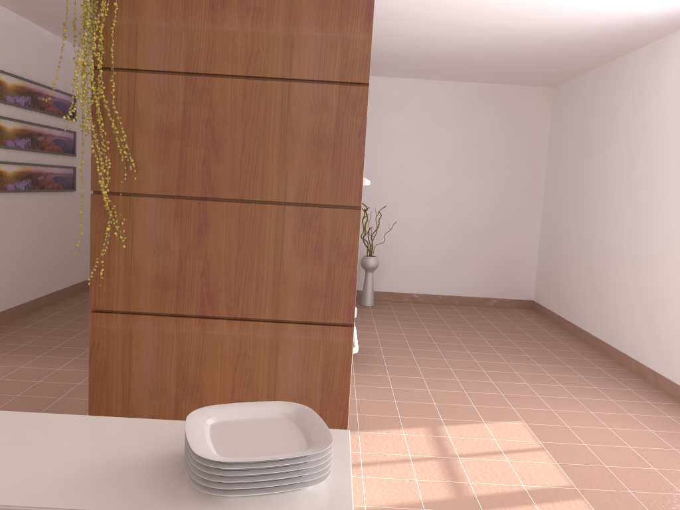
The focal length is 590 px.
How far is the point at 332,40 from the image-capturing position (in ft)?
6.22

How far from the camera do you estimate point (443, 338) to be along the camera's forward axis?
517 cm

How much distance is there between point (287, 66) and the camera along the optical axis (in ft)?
6.25

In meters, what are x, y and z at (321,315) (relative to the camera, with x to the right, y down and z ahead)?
(-0.06, 0.20, 2.00)

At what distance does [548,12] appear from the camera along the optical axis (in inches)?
154

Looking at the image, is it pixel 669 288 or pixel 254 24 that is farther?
pixel 669 288

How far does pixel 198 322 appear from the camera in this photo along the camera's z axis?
2.00 metres

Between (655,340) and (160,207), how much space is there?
3.71m

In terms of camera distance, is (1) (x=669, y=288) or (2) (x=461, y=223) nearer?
(1) (x=669, y=288)

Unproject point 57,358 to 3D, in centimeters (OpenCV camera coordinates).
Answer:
(-191, 70, 398)

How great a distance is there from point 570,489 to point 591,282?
308 cm

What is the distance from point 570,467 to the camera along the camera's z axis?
2.82 metres

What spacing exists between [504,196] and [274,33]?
519 cm

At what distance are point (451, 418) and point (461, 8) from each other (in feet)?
8.70

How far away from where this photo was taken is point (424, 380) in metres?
3.99

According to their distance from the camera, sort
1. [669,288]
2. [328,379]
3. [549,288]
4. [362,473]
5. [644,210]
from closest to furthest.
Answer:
1. [328,379]
2. [362,473]
3. [669,288]
4. [644,210]
5. [549,288]

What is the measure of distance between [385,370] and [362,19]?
276 cm

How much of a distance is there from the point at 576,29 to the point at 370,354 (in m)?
2.83

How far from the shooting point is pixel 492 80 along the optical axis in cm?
635

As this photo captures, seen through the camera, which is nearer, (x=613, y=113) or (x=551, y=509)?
(x=551, y=509)

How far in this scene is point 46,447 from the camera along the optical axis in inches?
39.2

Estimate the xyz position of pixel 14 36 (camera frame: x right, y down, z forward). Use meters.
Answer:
(-2.62, -1.76, 4.74)

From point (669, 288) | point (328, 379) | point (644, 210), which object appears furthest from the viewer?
point (644, 210)
